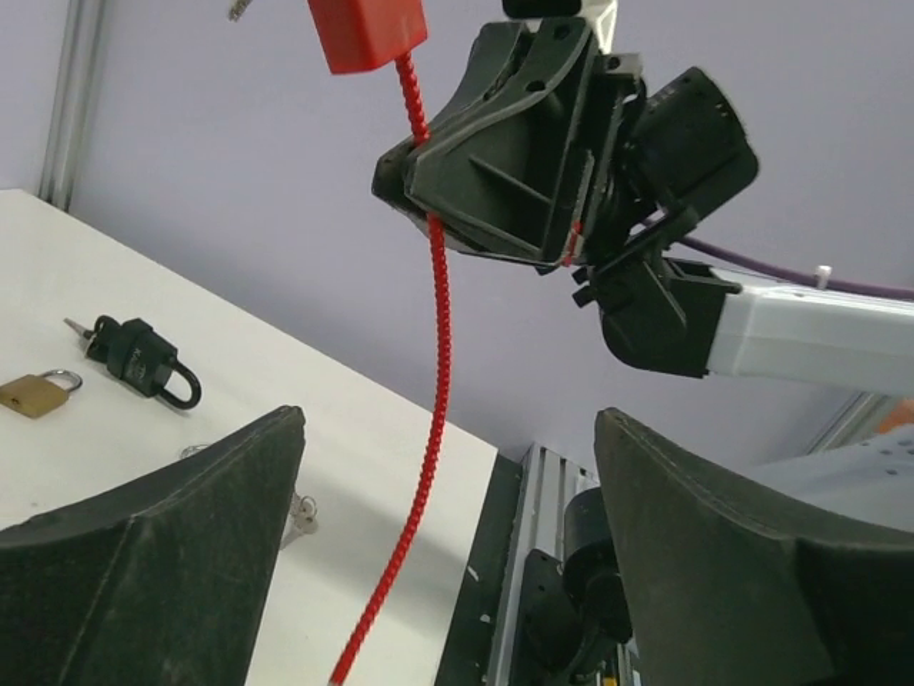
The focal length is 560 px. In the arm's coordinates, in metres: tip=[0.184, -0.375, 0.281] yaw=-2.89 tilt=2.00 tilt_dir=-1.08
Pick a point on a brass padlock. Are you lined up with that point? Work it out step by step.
Brass padlock: at (33, 393)
Spot straight below the gripper: below the image
Gap right in the image ≈ -0.239 m
Gap up in the image ≈ 0.252 m
Image right, in the arm's axes = (cos(yaw), sin(yaw)) = (cos(-2.89), sin(-2.89)) = (-0.969, -0.249)
Image up, in the arm's axes = (-sin(yaw), cos(yaw)) = (0.249, -0.969)
Move = gap right * image right + gap up * image up = -0.239 * (-0.969, -0.249) + 0.252 * (0.249, -0.969) = (0.294, -0.185) m
New position = tip + move = (0.184, -0.375) + (0.294, -0.185) = (0.478, -0.560) m
Length of the move = sqrt(0.294^2 + (-0.185)^2) = 0.347 m
Lined up (within 0.02 m)? 0.347 >= 0.02, so no
